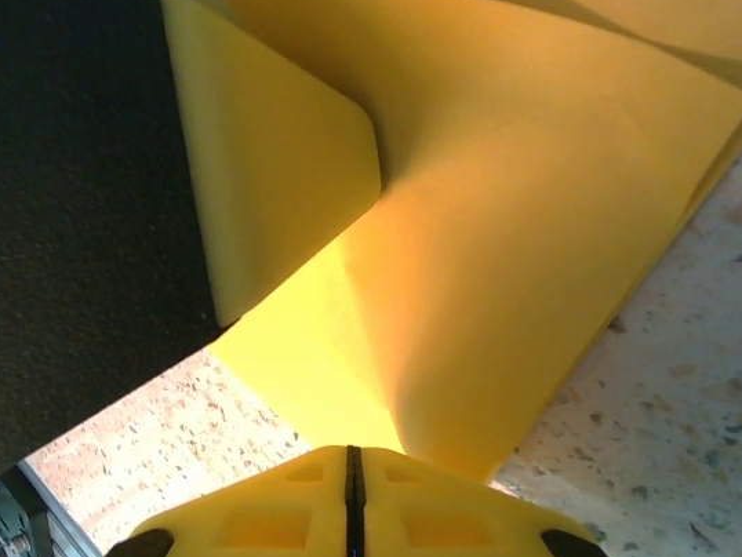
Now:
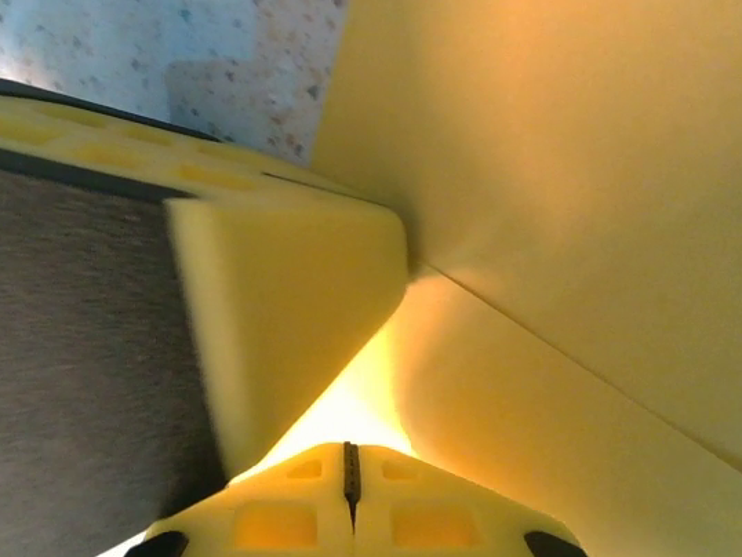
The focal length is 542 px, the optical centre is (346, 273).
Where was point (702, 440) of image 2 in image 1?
[609, 27]
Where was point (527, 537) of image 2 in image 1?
on the gripper
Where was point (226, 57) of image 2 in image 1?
out of view
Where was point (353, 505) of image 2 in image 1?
on the gripper
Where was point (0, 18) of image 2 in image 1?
out of view
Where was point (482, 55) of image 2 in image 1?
out of view
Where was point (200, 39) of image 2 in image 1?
out of view
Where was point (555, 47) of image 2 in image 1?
out of view
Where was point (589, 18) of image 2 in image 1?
out of view
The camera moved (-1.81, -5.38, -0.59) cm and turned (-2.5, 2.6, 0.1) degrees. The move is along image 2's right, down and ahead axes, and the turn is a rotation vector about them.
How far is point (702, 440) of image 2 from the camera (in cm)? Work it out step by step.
Match in image 1: (609, 27)
Lens distortion: small
Without the rotation = (609, 27) rotated by (2.5, -2.6, -0.1) degrees = (584, 3)
Shift in y = 3 - 440 = -437 px
Pixels from centre = 3 - 273 = -270 px
Depth = (focal length * move down - pixels from centre * move ahead) / shift = (542 * (-5.38) - (-270) * (-0.59)) / (-437) = (-2915.96 - 159.3) / (-437) = -3075.26 / (-437) = 7.0 cm
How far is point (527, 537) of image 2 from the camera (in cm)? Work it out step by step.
Match in image 1: it moves with the camera, so can't triangulate
Estimated depth: about 6.0 cm
